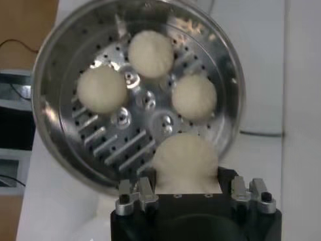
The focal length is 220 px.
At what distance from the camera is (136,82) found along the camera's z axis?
38.0 cm

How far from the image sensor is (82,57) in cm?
38.1

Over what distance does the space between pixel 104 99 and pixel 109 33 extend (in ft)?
0.433

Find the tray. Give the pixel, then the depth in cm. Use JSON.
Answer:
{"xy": [114, 141], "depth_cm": 36.4}

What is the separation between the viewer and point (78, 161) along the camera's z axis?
1.108ft

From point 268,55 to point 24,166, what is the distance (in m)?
1.069

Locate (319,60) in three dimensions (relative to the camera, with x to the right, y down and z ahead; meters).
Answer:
(0.414, -0.156, 0.528)

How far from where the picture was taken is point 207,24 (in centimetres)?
33.1

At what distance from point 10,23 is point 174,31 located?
137.4 centimetres

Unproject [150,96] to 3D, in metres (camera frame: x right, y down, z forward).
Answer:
(-0.016, -0.041, 0.376)

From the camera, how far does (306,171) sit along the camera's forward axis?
0.492 metres

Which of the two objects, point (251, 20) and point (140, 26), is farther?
point (251, 20)

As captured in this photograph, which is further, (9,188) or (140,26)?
(9,188)

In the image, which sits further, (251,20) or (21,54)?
(21,54)

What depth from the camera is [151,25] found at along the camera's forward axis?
1.258ft

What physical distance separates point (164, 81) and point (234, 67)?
0.399 feet

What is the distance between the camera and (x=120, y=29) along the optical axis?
0.386 m

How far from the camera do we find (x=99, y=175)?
0.341 metres
